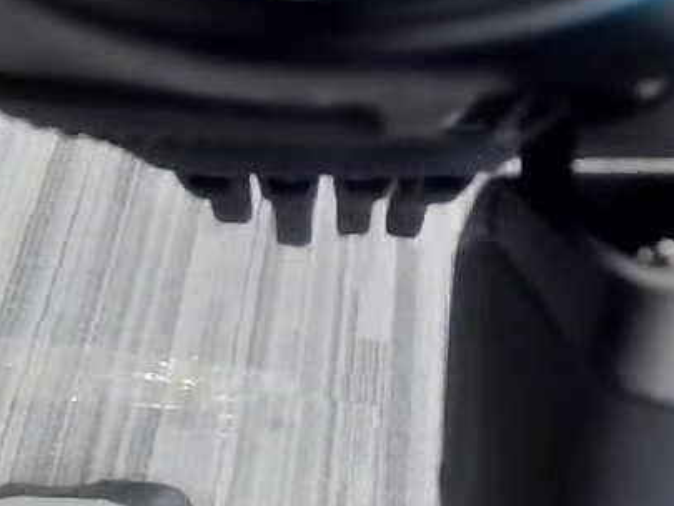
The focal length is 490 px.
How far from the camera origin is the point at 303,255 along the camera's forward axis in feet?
2.036

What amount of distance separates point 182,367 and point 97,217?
200 mm

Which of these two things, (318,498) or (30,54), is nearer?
(30,54)

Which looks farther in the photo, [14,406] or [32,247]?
[32,247]

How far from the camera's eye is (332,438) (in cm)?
56.0

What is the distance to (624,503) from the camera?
43 millimetres

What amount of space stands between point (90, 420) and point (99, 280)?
0.492 feet

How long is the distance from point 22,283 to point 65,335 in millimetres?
73

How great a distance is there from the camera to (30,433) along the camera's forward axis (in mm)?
484

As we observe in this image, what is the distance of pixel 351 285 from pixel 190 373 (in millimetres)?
219

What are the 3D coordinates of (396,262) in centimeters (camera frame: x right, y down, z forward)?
(8.0, 1.5, 65.4)

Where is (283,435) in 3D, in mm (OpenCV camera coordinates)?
(-59, 206, 547)

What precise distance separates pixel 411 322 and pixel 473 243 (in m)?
0.591

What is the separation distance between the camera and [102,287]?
553mm

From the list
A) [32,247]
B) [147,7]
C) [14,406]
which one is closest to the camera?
[147,7]

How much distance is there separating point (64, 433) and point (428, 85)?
56.2cm

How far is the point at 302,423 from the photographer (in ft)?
1.825

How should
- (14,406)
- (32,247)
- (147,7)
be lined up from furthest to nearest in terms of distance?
(32,247), (14,406), (147,7)

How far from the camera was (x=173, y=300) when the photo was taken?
56.7 centimetres

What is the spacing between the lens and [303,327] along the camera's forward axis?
0.591 meters

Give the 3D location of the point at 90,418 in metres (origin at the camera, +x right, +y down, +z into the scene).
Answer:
(-0.252, 0.171, 0.503)

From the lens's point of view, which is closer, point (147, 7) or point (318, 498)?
point (147, 7)

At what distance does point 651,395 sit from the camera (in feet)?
0.134
